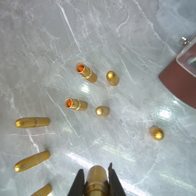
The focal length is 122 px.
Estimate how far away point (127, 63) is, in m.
0.227
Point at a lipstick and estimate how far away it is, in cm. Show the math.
Location: (96, 188)
Edges: (84, 191), (109, 191)
Size in the image = 109 - 84 = 25 px
Real size ≈ 1.5 cm
Depth = focal length · real size / size in the image = 122 · 1.5 / 25 = 7.3 cm
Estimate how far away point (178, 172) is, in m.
0.190
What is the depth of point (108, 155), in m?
0.228
